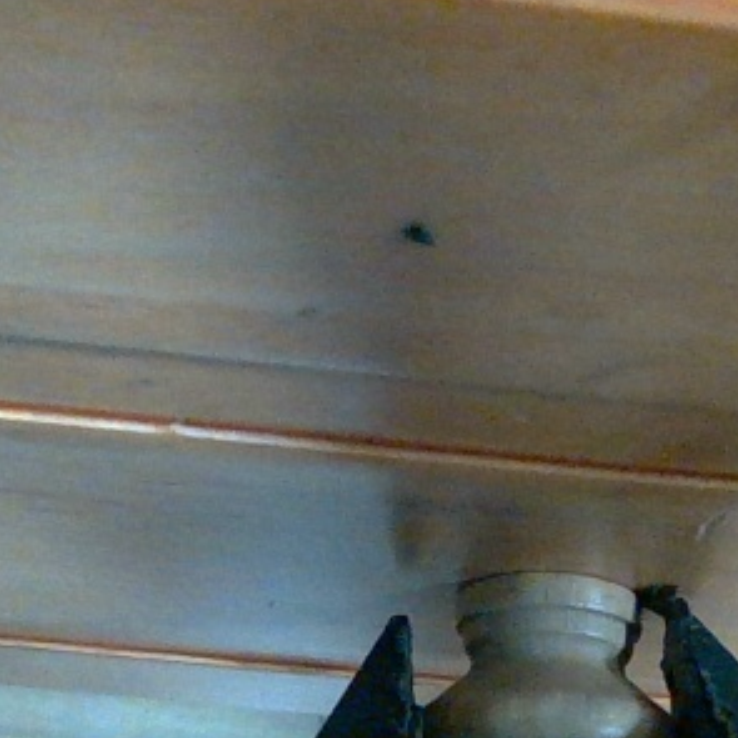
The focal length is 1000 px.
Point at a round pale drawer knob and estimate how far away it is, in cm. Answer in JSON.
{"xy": [551, 704], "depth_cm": 8.6}
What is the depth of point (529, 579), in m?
0.092
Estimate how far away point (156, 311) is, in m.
0.061
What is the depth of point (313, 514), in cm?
8.4
